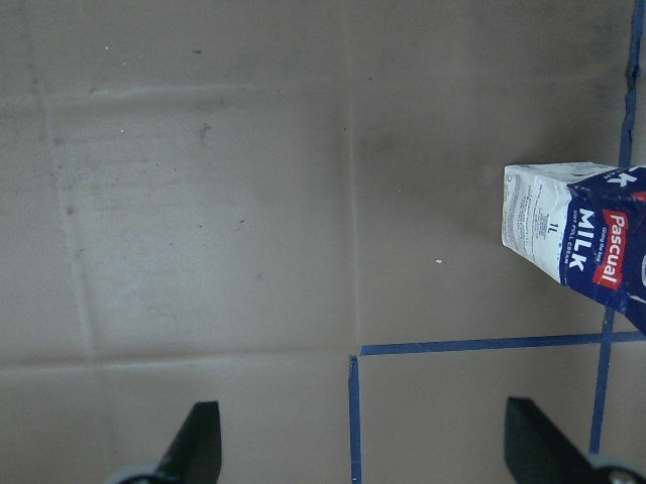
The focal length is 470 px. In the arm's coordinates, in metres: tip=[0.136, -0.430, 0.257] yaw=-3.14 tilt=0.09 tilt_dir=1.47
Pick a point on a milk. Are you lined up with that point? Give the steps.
Milk: pixel (575, 248)
Where the gripper would land: (342, 255)
Gap right in the image ≈ 0.144 m
Gap up in the image ≈ 0.028 m
Image right, in the arm's axes = (cos(yaw), sin(yaw)) = (cos(-3.14), sin(-3.14)) = (-1.000, -0.002)
Image up, in the arm's axes = (-sin(yaw), cos(yaw)) = (0.002, -1.000)
Move = gap right * image right + gap up * image up = 0.144 * (-1.000, -0.002) + 0.028 * (0.002, -1.000) = (-0.144, -0.028) m
Target = tip + move = (0.136, -0.430) + (-0.144, -0.028) = (-0.008, -0.458) m
Length of the move = sqrt((-0.144)^2 + (-0.028)^2) = 0.147 m
Lined up (within 0.02 m)? 0.147 >= 0.02, so no
